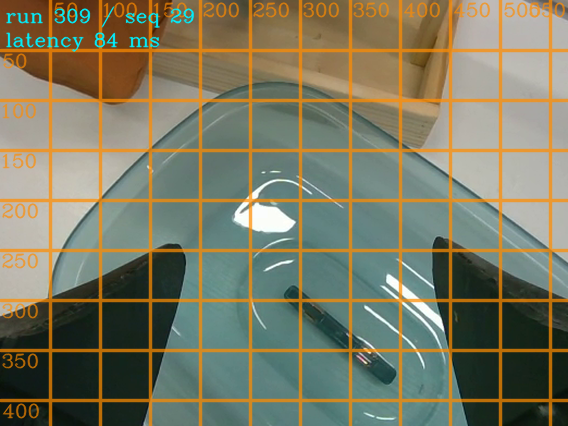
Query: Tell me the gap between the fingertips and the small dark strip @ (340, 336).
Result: 0.201 meters
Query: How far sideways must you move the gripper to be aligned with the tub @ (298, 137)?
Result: 0.014 meters left
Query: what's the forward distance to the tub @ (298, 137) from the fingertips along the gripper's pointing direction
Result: 0.197 meters
